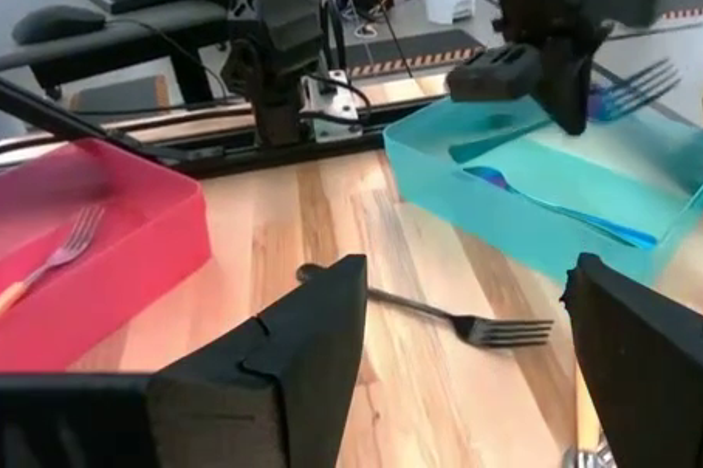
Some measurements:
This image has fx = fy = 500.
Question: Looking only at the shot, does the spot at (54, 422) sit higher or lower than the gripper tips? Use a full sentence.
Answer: In the shot, the spot at (54, 422) appears lower than the gripper tips.

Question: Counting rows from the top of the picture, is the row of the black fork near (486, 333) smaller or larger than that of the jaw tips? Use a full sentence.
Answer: The row number is larger for the black fork near (486, 333).

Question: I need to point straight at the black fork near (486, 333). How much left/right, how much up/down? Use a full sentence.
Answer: The end effector points straight at the black fork near (486, 333) after shifting 0.037 meters to the right and 0.159 meters down.

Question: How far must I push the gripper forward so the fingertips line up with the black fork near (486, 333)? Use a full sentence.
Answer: The black fork near (486, 333) lies ahead of the gripper tips, along the gripper axis, by 0.199 meters.

